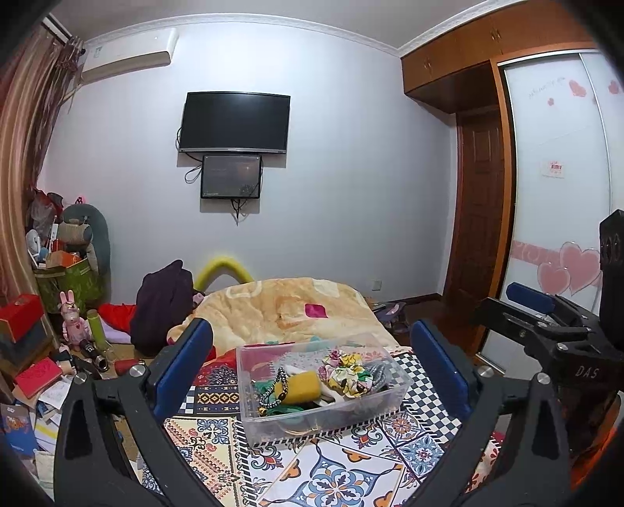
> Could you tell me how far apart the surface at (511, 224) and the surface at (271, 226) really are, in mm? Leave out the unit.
1573
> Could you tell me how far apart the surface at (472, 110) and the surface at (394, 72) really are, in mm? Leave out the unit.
861
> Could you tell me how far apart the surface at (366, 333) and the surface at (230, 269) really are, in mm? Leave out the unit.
1338
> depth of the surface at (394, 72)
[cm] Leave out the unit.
167.1
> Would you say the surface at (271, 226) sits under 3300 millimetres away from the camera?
yes
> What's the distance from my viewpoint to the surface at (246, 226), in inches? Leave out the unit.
62.9
